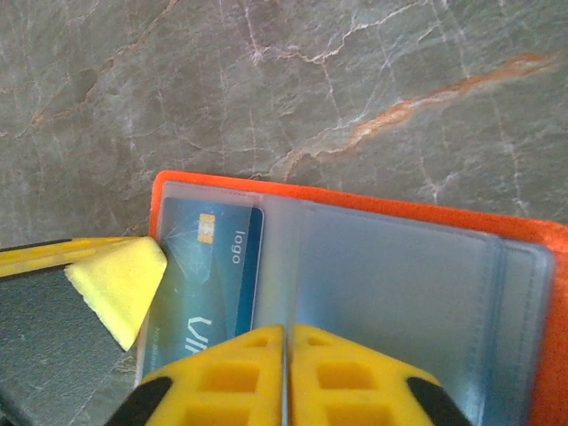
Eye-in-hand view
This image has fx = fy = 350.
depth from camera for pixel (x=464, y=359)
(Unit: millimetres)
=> around 92 millimetres
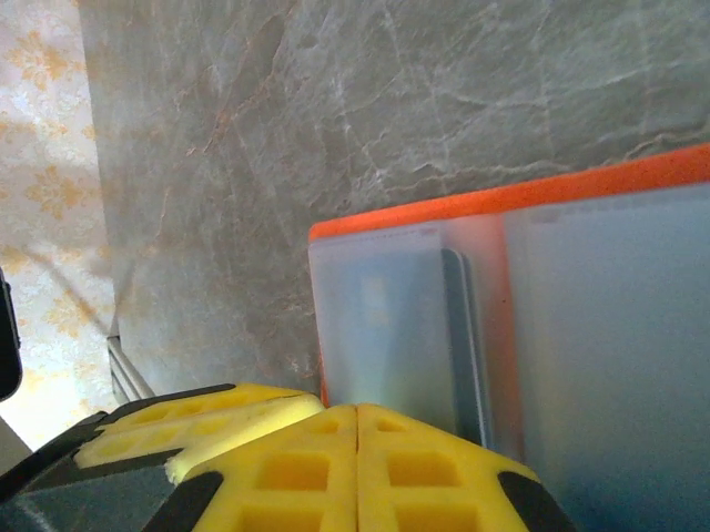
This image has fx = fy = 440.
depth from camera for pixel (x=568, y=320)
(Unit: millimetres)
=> around 67 millimetres
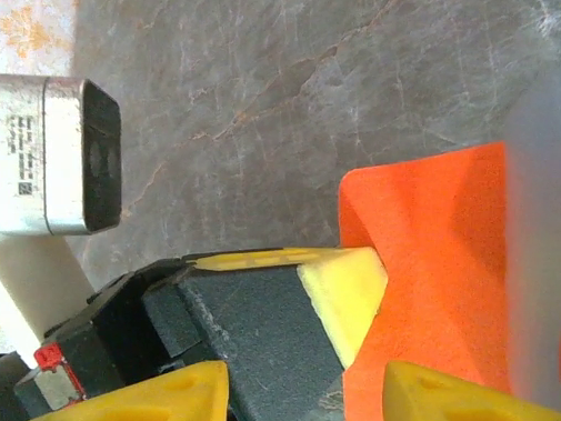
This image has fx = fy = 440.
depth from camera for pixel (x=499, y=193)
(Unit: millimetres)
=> around 126 millimetres
